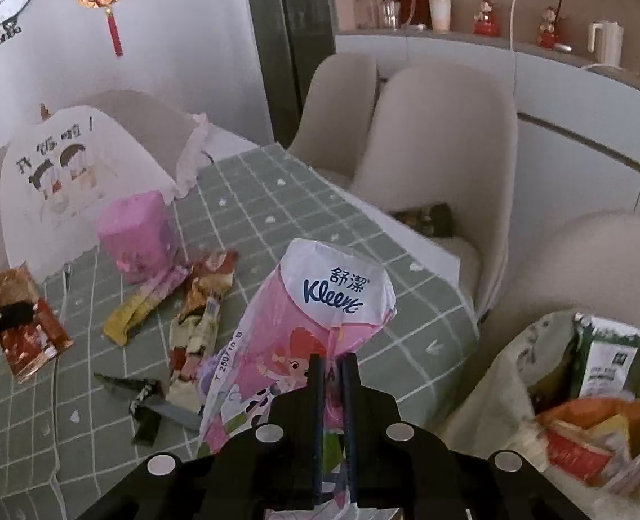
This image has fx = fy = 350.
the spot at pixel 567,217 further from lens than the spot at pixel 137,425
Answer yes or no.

Yes

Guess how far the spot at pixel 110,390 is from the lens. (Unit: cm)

29.0

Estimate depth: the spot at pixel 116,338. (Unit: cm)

33.0

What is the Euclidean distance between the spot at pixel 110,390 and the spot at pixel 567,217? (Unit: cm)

107.2

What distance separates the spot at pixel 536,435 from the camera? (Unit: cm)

16.1

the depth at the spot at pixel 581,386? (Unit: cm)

23.8

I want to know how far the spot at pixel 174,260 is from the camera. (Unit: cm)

44.0

